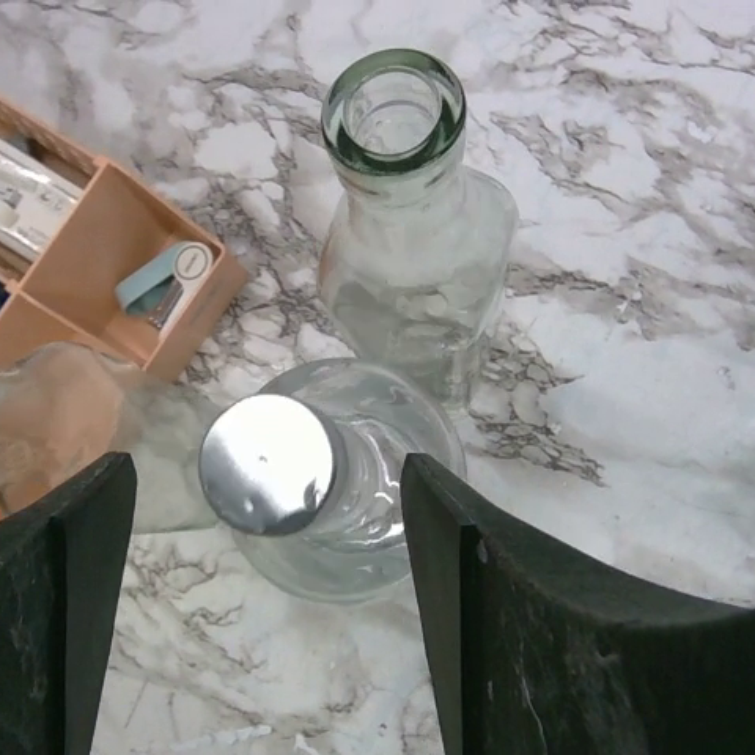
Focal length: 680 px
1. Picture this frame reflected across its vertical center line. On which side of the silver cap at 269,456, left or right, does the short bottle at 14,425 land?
Right
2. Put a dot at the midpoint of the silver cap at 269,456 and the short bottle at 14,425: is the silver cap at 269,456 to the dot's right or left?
Right
